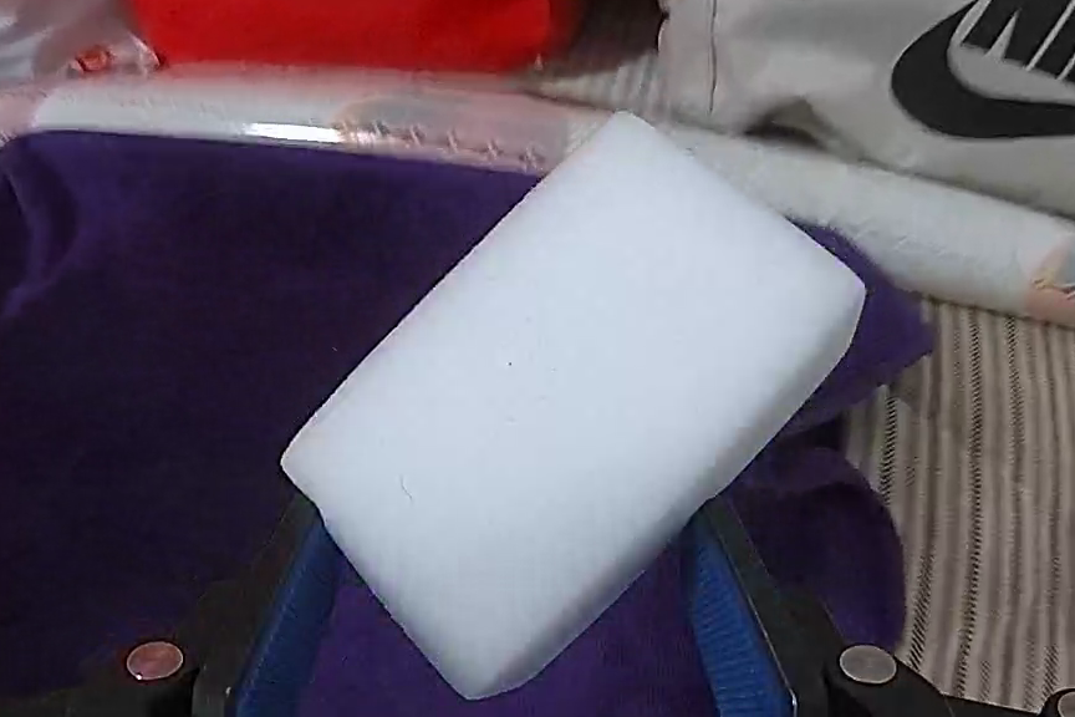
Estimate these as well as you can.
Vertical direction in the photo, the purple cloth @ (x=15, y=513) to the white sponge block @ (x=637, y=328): up.
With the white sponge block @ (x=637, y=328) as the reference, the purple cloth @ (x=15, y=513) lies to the left in the picture.
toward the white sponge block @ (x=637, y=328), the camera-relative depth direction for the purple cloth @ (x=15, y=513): closer
